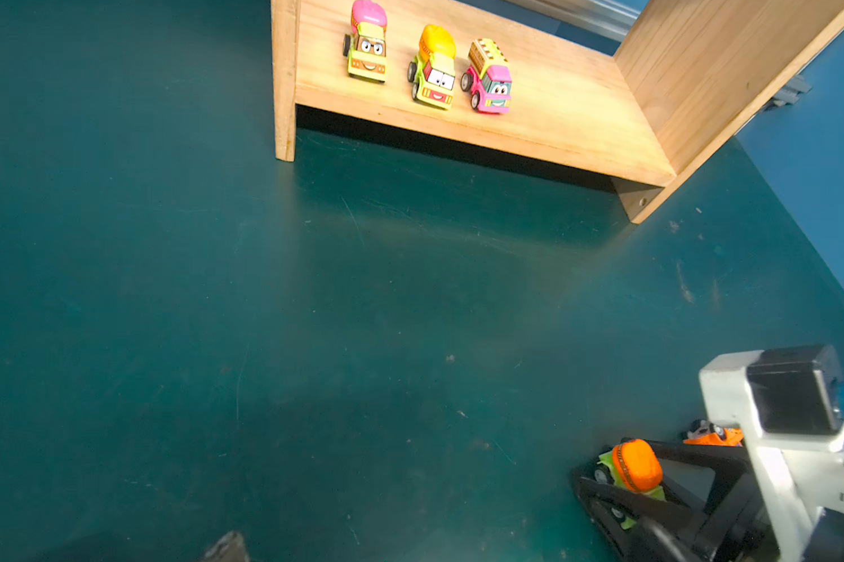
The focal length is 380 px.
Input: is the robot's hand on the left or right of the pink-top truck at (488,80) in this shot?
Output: left
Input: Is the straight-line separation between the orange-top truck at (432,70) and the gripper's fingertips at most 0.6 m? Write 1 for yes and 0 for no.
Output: 1
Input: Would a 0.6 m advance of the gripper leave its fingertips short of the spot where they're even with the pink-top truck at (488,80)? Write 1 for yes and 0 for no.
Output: 0
